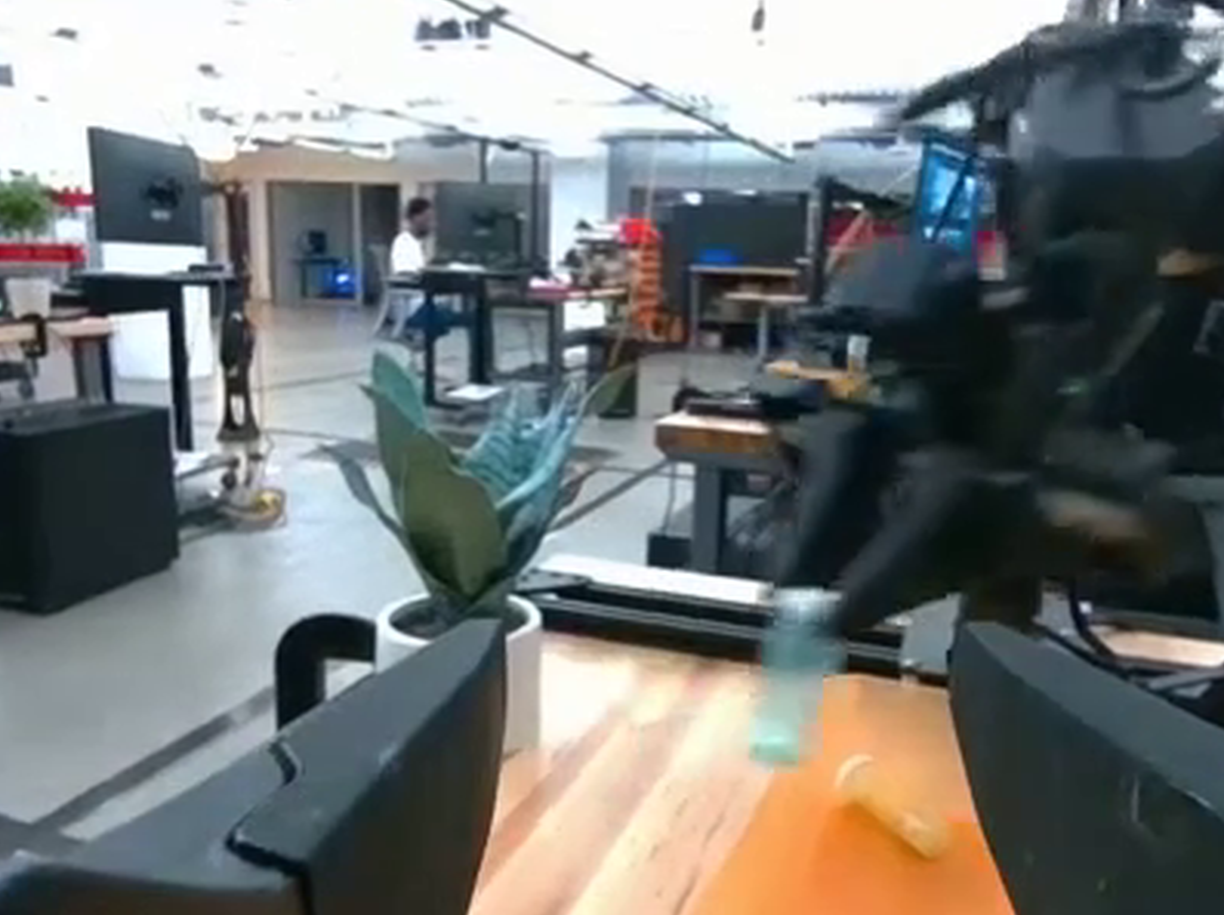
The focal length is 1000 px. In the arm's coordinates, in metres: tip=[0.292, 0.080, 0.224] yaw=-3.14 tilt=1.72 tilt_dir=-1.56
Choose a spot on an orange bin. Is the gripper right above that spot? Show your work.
Orange bin: pixel (824, 876)
Where the gripper would land: below the image
Gap right in the image ≈ 0.079 m
Gap up in the image ≈ 0.346 m
Image right, in the arm's axes = (cos(yaw), sin(yaw)) = (cos(-3.14), sin(-3.14)) = (-1.000, -0.002)
Image up, in the arm's axes = (-sin(yaw), cos(yaw)) = (0.002, -1.000)
Move = gap right * image right + gap up * image up = 0.079 * (-1.000, -0.002) + 0.346 * (0.002, -1.000) = (-0.078, -0.346) m
Goal = tip + move = (0.292, 0.080) + (-0.078, -0.346) = (0.214, -0.266) m
Distance to move = sqrt((-0.078)^2 + (-0.346)^2) = 0.355 m
Lined up (within 0.02 m)? 0.355 >= 0.02, so no
